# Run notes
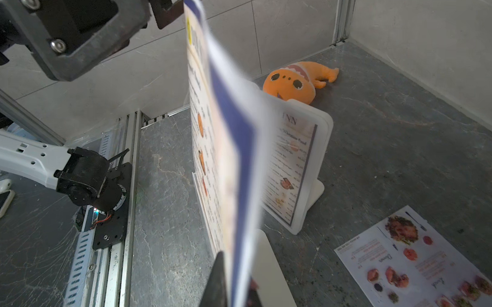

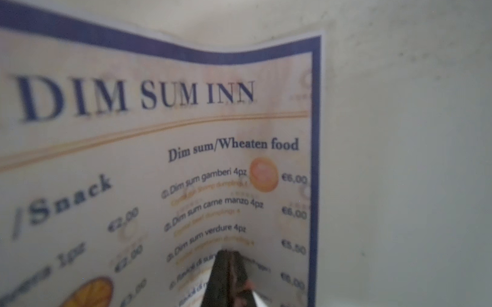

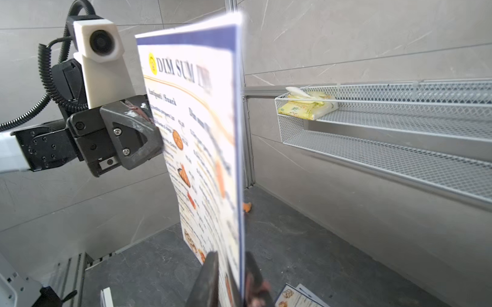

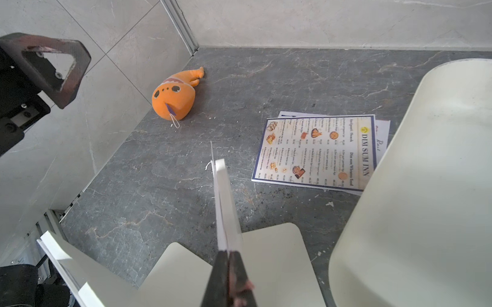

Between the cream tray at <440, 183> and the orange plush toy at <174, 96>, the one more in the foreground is the cream tray.
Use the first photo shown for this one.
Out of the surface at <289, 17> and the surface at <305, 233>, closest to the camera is the surface at <305, 233>.
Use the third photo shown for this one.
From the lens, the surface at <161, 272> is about 0.608 metres away.
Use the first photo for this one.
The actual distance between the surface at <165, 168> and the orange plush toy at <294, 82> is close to 0.365 metres.
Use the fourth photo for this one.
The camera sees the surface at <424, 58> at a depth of 0.407 metres.
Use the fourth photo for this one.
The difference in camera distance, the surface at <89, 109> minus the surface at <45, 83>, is 0.426 metres.
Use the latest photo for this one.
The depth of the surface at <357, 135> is 0.379 metres.
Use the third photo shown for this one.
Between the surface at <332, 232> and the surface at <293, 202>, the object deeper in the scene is the surface at <293, 202>.
